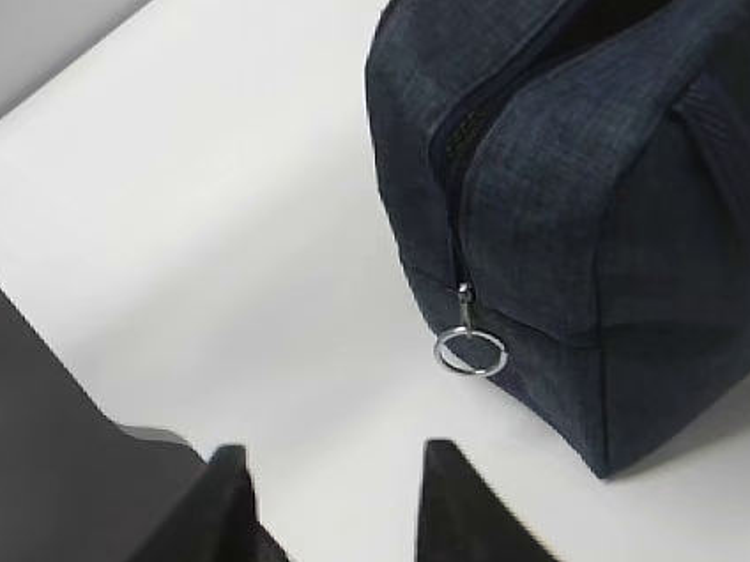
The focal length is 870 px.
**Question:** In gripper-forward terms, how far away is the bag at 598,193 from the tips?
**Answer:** Approx. 132 mm

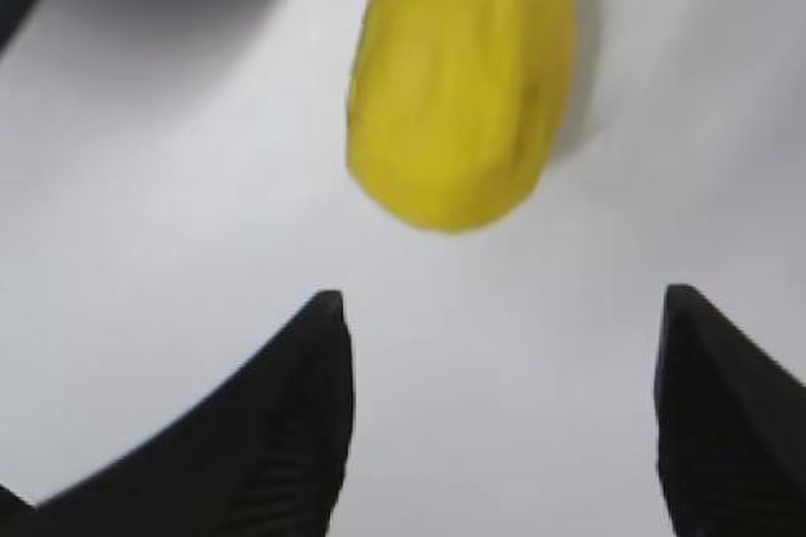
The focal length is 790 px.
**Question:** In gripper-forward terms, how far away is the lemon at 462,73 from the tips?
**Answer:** Approx. 60 mm

